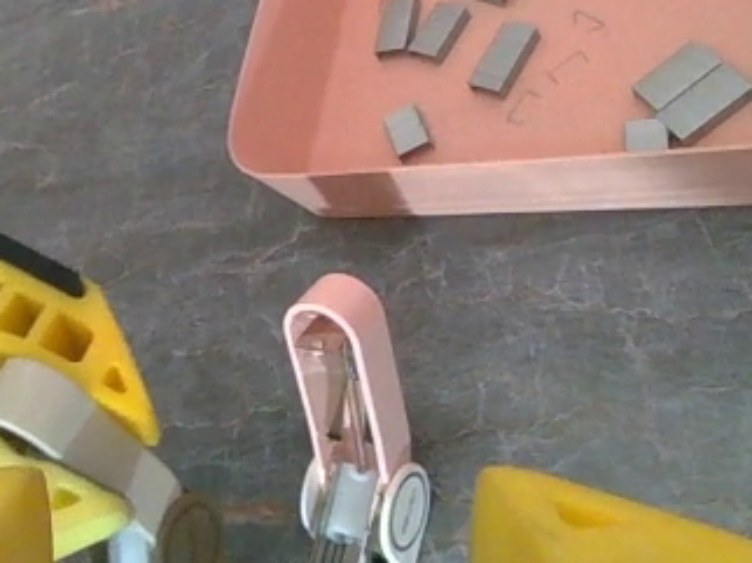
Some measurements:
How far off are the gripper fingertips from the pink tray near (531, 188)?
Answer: approx. 18.8 centimeters
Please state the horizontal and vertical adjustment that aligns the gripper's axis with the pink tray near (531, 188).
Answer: 7.8 centimeters to the right, 4.7 centimeters down
